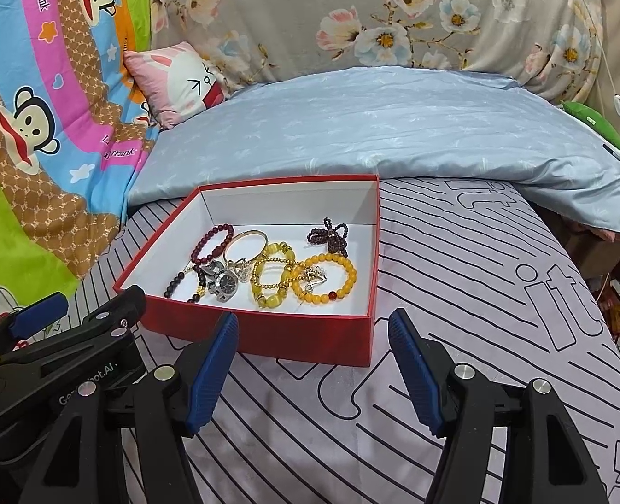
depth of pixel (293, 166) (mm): 409
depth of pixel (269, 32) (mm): 851
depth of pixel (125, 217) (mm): 466
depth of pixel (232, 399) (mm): 199
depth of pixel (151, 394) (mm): 64
